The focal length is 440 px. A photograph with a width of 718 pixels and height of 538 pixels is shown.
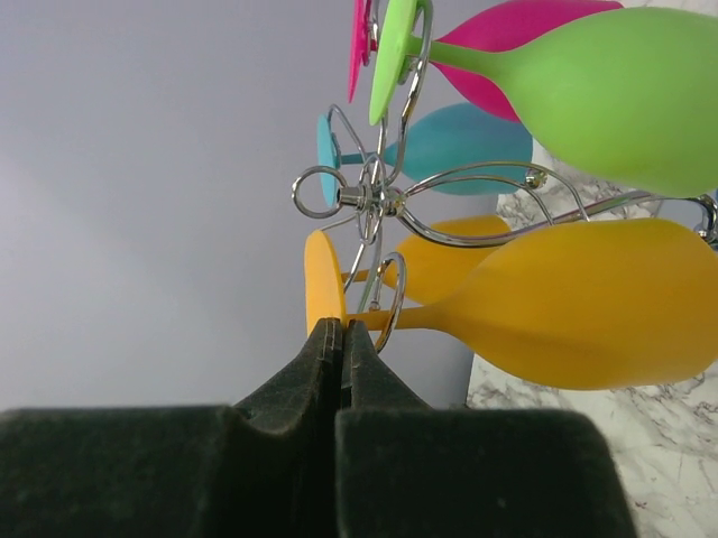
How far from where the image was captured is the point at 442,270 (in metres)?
0.358

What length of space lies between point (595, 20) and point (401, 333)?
63.3 centimetres

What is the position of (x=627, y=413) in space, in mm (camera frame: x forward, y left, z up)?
(460, -280, -149)

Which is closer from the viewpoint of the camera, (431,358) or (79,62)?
(79,62)

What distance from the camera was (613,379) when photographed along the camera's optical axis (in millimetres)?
180

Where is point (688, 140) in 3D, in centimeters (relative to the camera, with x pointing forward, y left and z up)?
(18.8, -14.1, 5.7)

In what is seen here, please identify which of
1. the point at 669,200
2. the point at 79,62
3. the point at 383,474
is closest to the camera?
the point at 383,474

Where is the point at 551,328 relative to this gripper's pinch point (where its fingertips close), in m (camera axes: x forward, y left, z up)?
(0.021, -0.079, -0.003)

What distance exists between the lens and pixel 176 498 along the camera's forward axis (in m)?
0.029

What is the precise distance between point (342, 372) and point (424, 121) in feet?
1.000

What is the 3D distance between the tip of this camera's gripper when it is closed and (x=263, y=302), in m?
0.594

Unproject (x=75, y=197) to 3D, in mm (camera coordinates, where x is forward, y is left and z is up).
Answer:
(631, 416, 108)

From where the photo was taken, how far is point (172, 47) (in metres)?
0.630

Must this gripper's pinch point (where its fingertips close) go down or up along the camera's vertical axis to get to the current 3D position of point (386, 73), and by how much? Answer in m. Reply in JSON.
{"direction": "up", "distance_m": 0.106}

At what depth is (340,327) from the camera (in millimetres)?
133

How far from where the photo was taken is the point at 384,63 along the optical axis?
7.90 inches

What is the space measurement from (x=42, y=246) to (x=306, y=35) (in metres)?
0.502

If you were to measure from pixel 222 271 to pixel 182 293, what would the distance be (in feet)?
0.231

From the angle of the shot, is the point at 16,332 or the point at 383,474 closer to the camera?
the point at 383,474

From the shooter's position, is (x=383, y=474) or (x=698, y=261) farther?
(x=698, y=261)

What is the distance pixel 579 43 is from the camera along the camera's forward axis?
19.3cm

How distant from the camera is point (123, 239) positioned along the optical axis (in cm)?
65.5

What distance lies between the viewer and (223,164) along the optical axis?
672 mm

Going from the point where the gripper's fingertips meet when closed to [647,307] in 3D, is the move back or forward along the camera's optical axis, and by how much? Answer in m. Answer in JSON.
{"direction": "forward", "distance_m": 0.024}

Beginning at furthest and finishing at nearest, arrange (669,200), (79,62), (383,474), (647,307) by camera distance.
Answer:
(79,62) → (669,200) → (647,307) → (383,474)

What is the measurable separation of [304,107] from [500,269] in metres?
0.584

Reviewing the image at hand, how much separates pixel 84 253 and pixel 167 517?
73.7 cm
